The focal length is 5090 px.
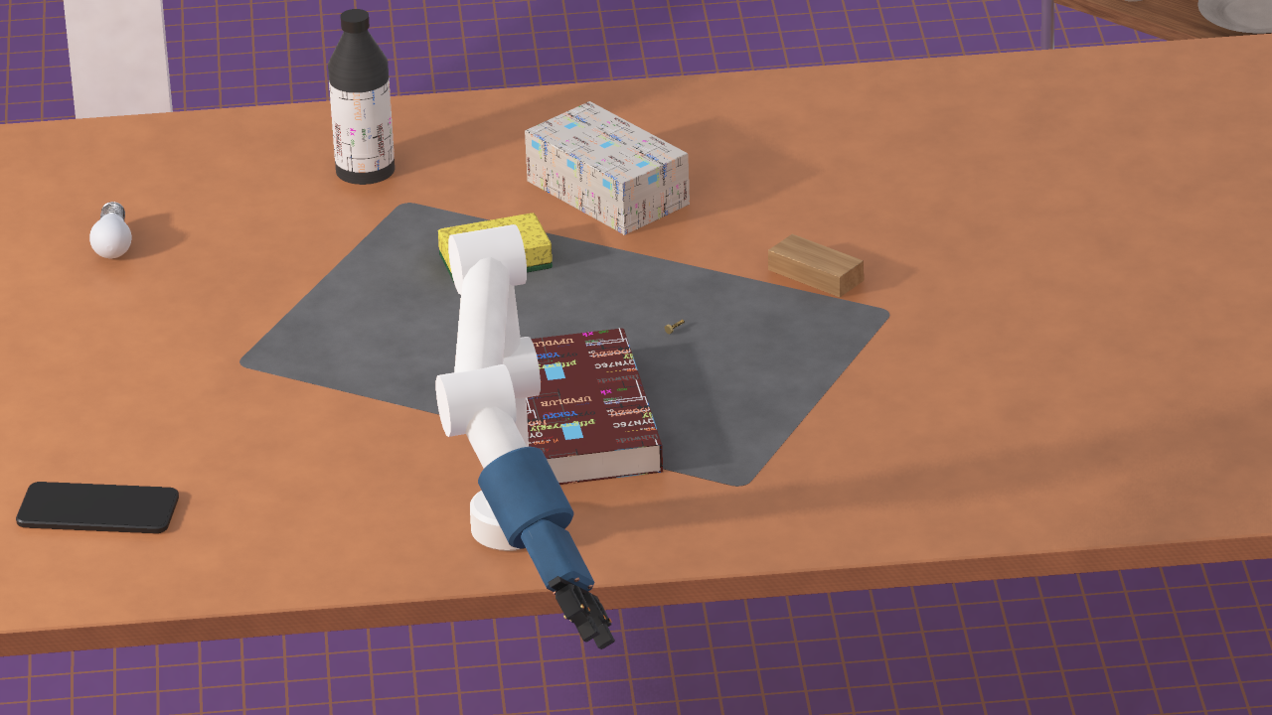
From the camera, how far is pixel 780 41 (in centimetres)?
734.0

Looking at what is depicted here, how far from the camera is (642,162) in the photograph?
5322 mm

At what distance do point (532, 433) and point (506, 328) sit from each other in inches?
9.22

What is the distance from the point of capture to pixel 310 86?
23.854ft

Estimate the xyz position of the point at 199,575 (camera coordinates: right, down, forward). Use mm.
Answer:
(-412, 206, 4811)

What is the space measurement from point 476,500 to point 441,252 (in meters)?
0.506

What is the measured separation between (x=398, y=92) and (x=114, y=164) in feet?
5.864

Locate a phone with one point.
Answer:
(97, 507)

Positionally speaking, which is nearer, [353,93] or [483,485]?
[483,485]

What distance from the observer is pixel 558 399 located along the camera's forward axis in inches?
196.50

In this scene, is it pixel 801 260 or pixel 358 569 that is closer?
pixel 358 569

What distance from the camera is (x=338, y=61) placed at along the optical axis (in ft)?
17.601

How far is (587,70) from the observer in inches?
286.86

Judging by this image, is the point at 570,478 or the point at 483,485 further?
the point at 570,478

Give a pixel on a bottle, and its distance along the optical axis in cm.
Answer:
(361, 104), 537.6 cm

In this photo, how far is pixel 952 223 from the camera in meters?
5.317

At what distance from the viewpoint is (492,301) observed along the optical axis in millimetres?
4670

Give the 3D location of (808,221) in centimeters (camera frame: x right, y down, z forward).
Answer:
(18.0, -14.2, 533.1)

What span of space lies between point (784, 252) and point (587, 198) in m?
0.241
